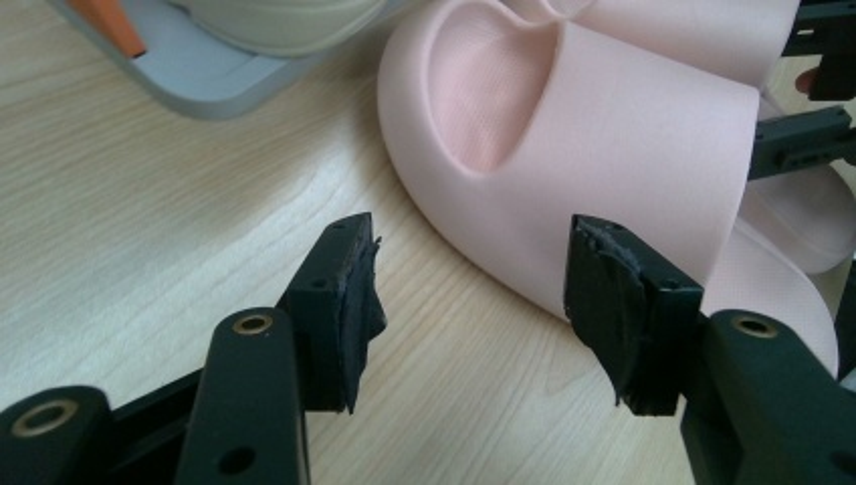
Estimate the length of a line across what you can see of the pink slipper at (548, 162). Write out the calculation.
True size: about 13.0 cm
Opposite edges: (380, 102), (729, 228)
Size in the image = sqrt((729 - 380)^2 + (228 - 102)^2) = 371 px
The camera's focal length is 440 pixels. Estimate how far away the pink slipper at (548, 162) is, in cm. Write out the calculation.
Distance from the camera = focal length * true size / size in the image = 440 * 13.0 / 371 = 15.4 cm
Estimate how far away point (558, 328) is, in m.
0.192
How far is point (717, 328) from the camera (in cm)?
6.9
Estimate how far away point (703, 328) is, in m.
0.073
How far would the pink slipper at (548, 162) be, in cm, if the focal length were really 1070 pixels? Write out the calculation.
Distance from the camera = focal length * true size / size in the image = 1070 * 13.0 / 371 = 37.5 cm
